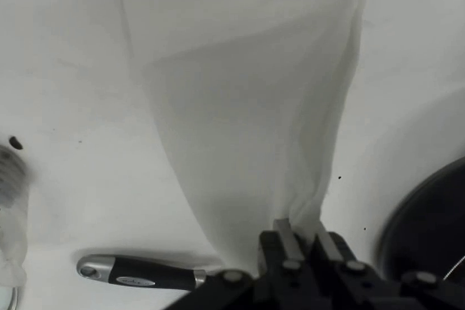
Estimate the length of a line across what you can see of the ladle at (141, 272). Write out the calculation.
Actual size ≈ 3.1 cm
Edge pixels: (140, 287), (143, 257)
Size in pixels = √((143 − 140)² + (287 − 257)²) = 30 px
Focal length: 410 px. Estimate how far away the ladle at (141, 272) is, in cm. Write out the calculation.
Depth = focal length × actual size / size in pixels = 410 × 3.1 / 30 = 42.4 cm
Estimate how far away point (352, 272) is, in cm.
12.7
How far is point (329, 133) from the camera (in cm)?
17.0
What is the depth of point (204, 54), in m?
0.315
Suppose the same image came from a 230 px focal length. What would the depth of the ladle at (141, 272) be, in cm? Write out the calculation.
Depth = focal length × actual size / size in pixels = 230 × 3.1 / 30 = 23.8 cm
